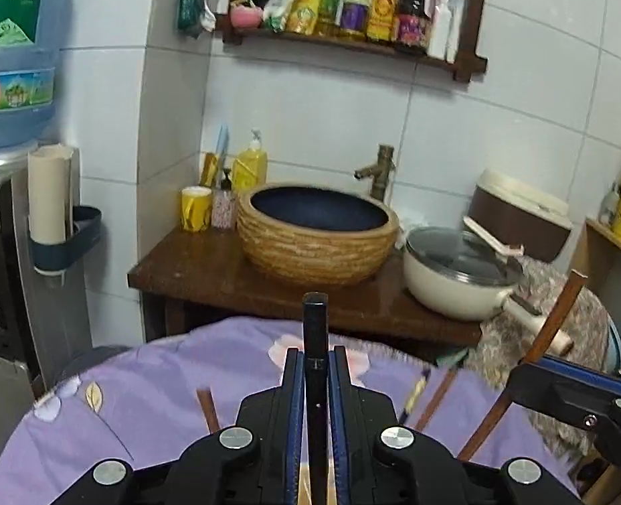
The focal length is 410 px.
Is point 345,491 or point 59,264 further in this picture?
point 59,264

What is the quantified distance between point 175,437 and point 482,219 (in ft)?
2.987

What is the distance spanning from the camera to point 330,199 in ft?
3.713

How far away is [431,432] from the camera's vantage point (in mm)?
540

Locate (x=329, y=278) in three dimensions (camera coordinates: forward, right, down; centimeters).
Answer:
(87.4, 4.1, 5.5)

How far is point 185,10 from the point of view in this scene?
782mm

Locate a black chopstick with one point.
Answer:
[317,433]

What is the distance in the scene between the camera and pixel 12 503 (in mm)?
312

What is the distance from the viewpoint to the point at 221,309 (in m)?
0.918

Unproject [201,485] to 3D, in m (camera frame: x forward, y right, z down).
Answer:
(0.066, -0.020, 0.043)

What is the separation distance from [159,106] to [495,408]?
0.919 metres

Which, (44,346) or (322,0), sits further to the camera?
(322,0)

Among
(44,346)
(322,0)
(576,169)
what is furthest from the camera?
(576,169)

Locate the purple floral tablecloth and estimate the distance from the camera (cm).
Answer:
(158,386), 54.2 cm

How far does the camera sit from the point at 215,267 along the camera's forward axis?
0.938 m

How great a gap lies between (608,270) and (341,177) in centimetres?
103.3

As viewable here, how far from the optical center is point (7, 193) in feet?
1.938

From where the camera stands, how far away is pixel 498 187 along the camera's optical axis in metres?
0.992

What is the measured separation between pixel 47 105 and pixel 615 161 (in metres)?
1.635
